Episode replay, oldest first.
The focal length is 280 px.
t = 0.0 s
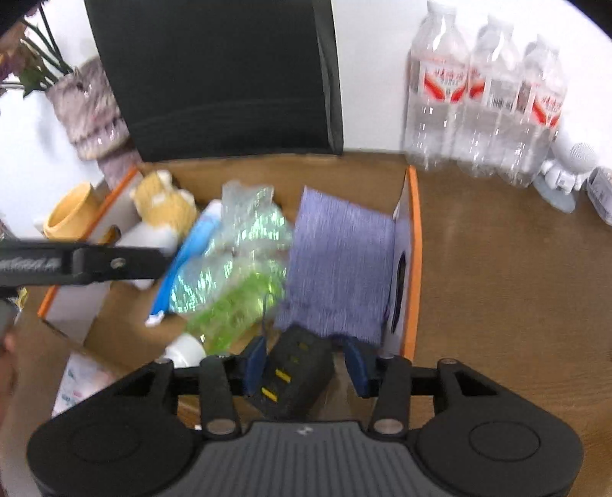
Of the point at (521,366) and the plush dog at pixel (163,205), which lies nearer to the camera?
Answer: The point at (521,366)
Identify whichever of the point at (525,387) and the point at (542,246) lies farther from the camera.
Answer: The point at (542,246)
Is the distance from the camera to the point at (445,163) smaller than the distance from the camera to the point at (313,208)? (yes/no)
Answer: No
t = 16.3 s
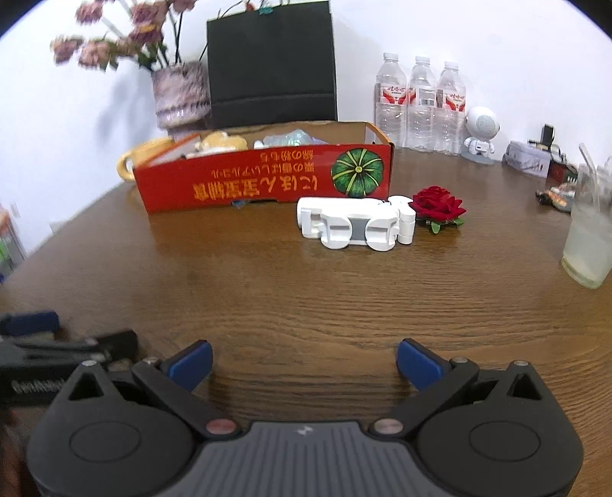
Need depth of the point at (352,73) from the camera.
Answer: Approximately 20.0 inches
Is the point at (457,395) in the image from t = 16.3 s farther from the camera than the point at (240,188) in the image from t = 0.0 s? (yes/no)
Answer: No
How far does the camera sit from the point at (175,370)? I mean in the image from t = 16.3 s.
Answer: Approximately 3.6 inches
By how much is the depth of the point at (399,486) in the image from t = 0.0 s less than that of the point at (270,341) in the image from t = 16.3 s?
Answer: 5.1 inches
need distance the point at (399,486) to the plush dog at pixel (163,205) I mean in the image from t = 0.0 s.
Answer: Approximately 11.7 inches
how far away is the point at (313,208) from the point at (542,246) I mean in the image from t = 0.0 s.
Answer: Approximately 10.7 inches
